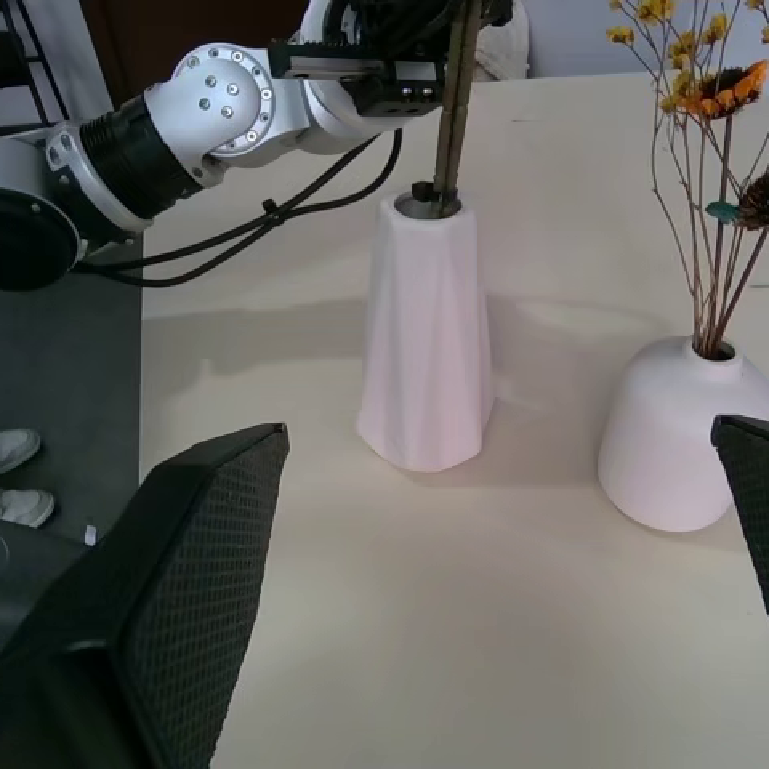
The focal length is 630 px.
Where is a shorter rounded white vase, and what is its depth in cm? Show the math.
Position in the image: (662, 473)
Opposite edges: (637, 519), (714, 362)
Size in the image = √((714 - 637)² + (519 - 362)²) = 175 px
Real size ≈ 9.3 cm
Depth = focal length × real size / size in the image = 630 × 9.3 / 175 = 33.5 cm
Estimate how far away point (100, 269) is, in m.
0.40
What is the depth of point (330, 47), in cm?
25.5
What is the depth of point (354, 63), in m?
0.26
